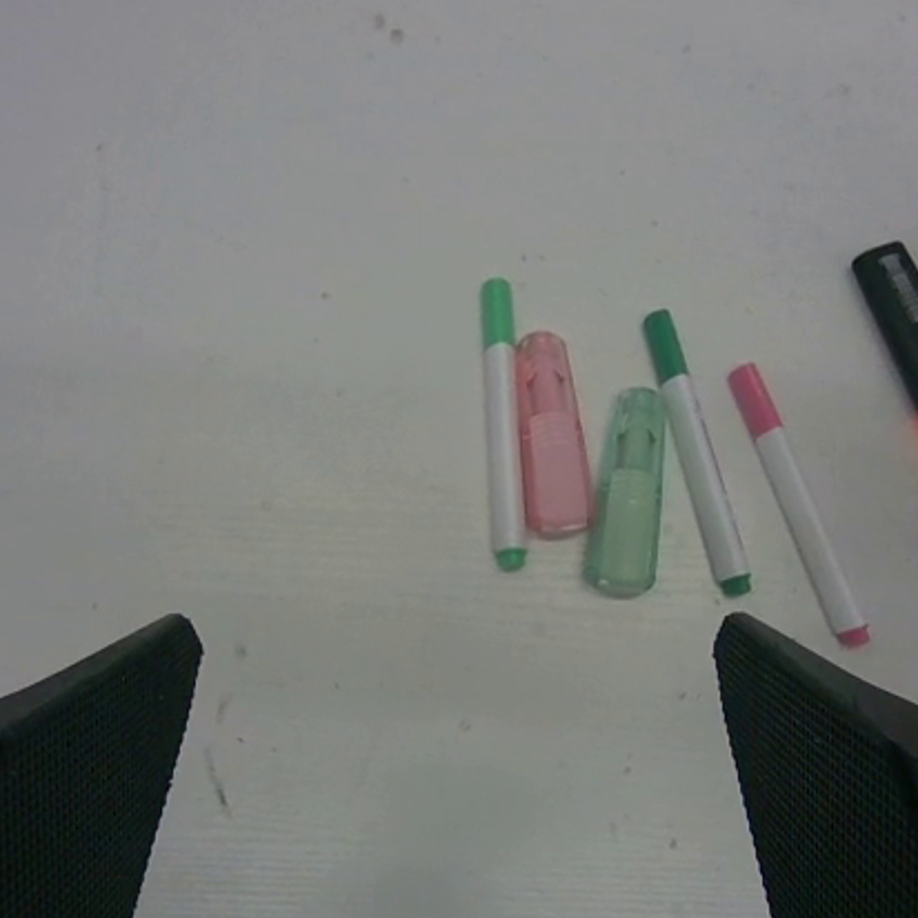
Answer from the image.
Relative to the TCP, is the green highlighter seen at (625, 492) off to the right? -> yes
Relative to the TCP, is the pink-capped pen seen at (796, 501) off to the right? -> yes
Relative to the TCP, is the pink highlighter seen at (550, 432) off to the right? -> yes
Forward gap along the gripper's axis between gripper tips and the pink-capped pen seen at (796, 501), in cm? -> 16.3 cm
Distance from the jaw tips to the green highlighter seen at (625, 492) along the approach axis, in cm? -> 16.2 cm
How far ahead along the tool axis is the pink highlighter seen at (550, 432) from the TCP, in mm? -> 183 mm
